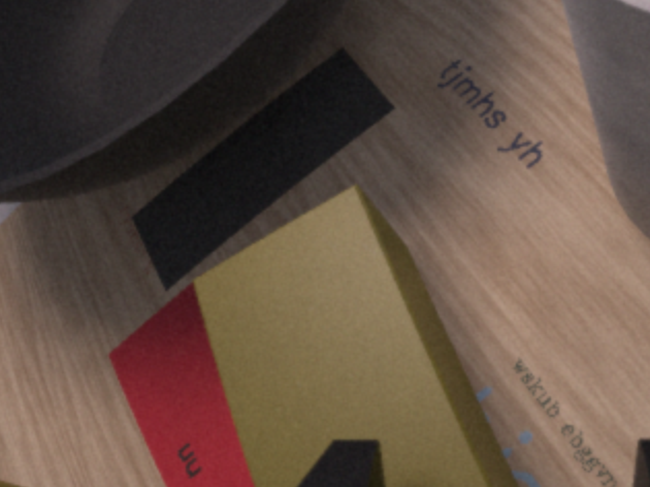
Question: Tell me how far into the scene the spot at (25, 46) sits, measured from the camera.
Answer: 26.9 centimeters.

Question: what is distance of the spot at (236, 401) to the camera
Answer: 15.3 centimeters.

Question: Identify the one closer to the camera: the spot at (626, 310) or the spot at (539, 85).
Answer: The spot at (626, 310).

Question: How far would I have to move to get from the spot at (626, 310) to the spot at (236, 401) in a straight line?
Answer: 8.1 centimeters.

